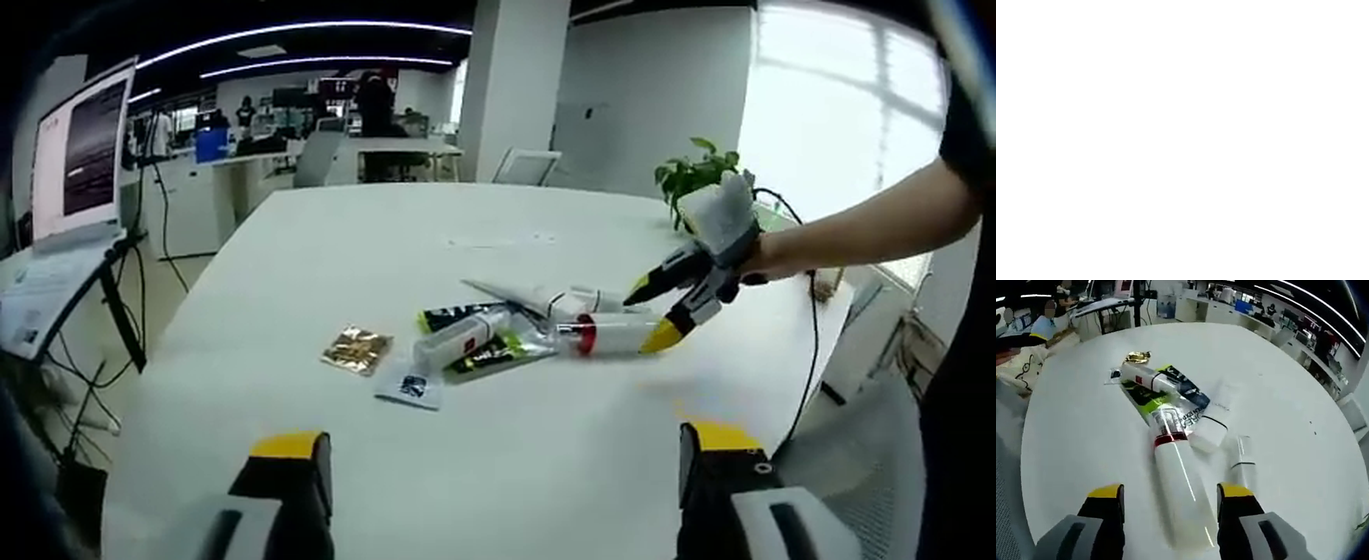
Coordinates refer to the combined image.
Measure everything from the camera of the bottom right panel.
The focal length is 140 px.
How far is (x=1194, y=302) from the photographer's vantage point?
2.66 meters

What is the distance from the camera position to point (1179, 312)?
9.326 feet

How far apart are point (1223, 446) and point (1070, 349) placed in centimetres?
57.7

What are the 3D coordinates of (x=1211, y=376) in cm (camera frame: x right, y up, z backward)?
(6.8, 9.7, -30.6)

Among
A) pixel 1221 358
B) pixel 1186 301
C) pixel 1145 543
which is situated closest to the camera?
pixel 1145 543

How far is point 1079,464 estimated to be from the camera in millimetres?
150

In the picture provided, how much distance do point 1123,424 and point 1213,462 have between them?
0.14 meters

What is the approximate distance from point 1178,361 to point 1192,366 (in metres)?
0.04

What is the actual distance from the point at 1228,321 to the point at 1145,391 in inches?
101.72

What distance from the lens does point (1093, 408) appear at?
21.1cm

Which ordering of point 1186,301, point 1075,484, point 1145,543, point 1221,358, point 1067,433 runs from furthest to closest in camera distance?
point 1186,301 > point 1221,358 > point 1067,433 > point 1075,484 > point 1145,543

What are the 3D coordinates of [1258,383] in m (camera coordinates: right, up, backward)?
(0.196, 0.093, -0.323)

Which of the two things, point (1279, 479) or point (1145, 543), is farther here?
point (1279, 479)

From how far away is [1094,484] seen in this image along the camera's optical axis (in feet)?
0.46

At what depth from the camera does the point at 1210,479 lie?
0.548 feet

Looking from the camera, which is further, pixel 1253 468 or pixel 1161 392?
pixel 1161 392

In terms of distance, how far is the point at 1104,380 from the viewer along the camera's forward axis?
258mm

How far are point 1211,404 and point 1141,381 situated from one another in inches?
4.94

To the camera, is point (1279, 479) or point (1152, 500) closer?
point (1152, 500)

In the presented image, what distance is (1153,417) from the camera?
18.0 centimetres

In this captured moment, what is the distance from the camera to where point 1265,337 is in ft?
6.14

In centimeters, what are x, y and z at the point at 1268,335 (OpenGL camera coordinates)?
(151.4, 142.8, -179.7)

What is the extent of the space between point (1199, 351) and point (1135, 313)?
561 millimetres
